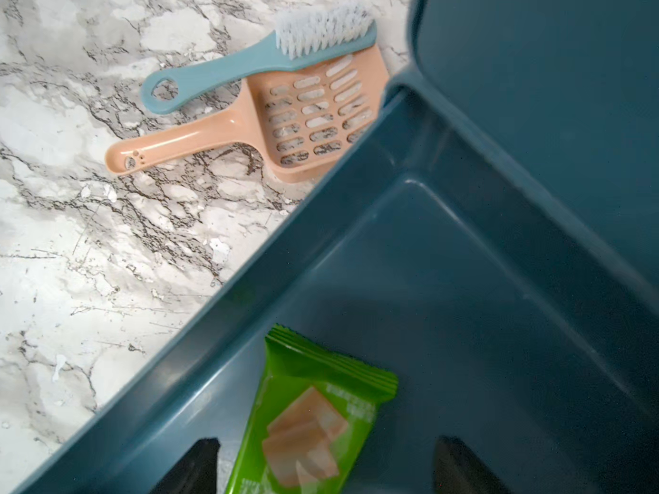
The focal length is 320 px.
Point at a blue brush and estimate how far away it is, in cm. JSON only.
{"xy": [314, 36], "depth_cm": 20.7}
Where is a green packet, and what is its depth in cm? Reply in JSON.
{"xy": [321, 392], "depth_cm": 11.0}
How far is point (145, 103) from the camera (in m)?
0.21
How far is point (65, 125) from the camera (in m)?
0.24
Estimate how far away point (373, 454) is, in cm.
12.4
